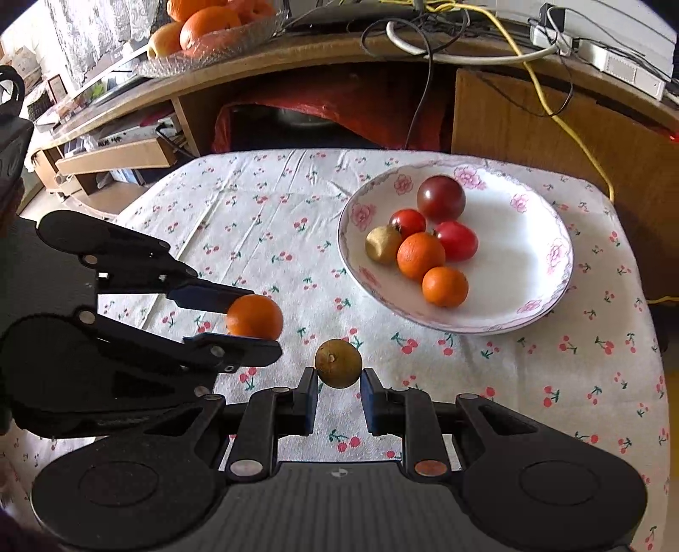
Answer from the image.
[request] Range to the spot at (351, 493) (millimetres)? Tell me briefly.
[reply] I'd estimate 50mm.
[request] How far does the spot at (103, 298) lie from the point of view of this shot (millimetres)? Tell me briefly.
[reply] Looks like 269mm.
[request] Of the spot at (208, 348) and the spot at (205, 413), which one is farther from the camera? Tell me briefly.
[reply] The spot at (208, 348) is more distant.
